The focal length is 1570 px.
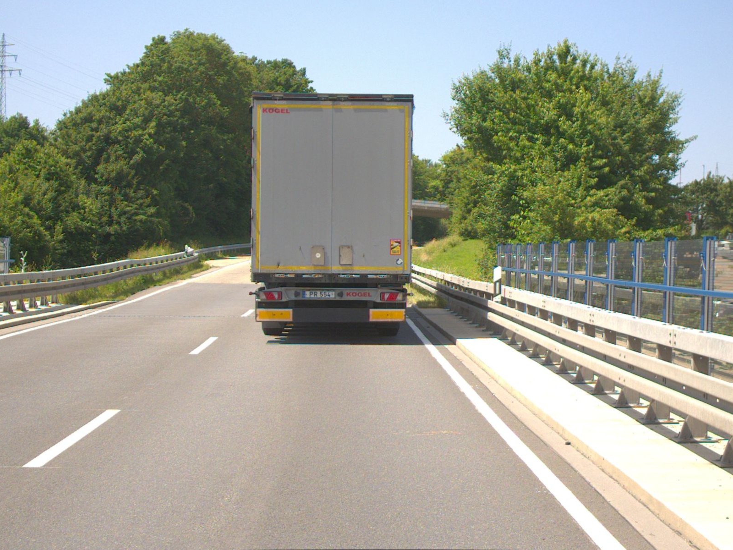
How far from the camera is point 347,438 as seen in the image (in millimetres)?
12416

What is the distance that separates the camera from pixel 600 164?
53717 millimetres

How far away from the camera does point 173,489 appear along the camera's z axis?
388 inches

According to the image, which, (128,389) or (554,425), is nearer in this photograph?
(554,425)

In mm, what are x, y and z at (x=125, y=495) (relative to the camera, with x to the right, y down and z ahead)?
(-1488, 1351, 9716)

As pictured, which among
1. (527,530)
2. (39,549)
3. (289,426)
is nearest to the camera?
(39,549)

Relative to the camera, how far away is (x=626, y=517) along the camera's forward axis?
349 inches

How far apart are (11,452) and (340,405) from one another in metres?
4.45

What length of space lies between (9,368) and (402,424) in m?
7.49

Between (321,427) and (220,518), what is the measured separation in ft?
15.3

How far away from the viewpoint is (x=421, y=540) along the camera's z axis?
27.2 feet

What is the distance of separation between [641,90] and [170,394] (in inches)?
1716

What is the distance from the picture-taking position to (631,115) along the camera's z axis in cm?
5551

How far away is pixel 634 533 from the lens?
27.7 feet

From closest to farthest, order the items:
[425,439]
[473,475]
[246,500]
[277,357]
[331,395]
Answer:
[246,500] < [473,475] < [425,439] < [331,395] < [277,357]

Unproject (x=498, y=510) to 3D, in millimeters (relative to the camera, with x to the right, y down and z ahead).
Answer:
(774, 1372, 9202)

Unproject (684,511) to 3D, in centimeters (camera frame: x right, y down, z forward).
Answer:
(174, 129, 861)

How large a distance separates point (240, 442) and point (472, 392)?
489cm

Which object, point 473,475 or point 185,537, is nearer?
point 185,537

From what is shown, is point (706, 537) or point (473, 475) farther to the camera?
point (473, 475)

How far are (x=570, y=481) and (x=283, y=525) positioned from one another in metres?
2.48

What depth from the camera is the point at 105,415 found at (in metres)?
14.2

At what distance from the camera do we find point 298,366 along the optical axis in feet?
66.0
